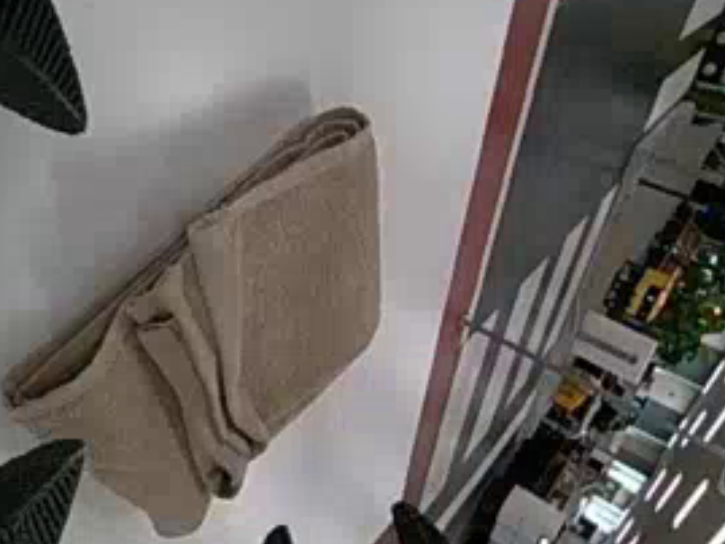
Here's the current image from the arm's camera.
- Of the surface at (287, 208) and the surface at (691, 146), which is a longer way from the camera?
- The surface at (691, 146)
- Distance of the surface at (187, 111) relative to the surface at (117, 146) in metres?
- 0.038 meters
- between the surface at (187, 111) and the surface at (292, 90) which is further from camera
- The surface at (292, 90)
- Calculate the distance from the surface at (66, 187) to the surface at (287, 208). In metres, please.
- 0.101 meters
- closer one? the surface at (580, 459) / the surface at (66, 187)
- The surface at (66, 187)
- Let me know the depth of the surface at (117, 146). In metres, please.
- 0.238 meters
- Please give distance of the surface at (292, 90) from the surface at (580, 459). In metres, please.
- 10.156 meters
